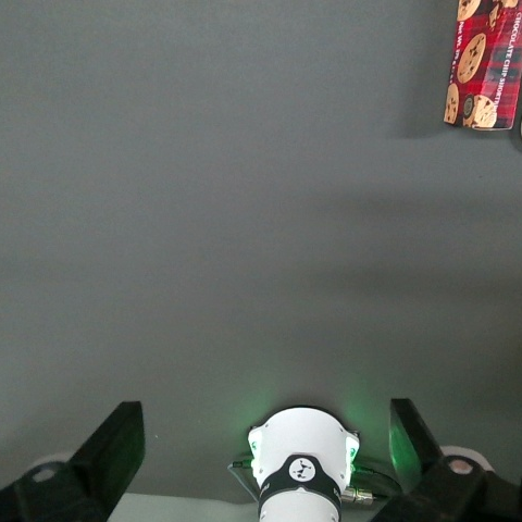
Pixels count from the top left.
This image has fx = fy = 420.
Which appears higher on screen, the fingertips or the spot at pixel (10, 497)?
The fingertips are higher in the image.
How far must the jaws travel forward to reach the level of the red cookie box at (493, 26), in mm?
About 273 mm along the axis.
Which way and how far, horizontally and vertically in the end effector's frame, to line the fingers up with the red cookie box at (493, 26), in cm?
Go 20.1 cm right and 23.7 cm up.
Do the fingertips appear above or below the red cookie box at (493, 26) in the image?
The fingertips appear below the red cookie box at (493, 26) in the image.
